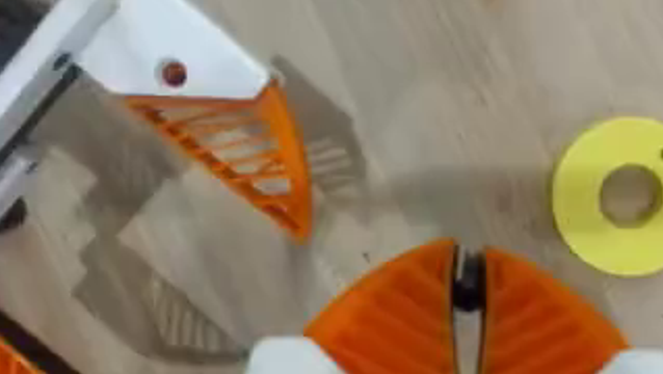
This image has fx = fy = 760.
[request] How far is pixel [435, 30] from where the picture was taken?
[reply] 431 mm
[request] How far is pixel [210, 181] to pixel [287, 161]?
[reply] 183 mm
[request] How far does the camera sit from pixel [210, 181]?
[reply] 447 mm
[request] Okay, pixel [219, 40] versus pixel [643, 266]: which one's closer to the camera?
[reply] pixel [219, 40]
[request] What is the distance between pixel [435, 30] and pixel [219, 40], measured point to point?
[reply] 198 mm
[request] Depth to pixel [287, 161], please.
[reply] 272 mm
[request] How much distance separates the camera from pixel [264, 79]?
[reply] 262 mm
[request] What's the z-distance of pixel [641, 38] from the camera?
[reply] 416 mm
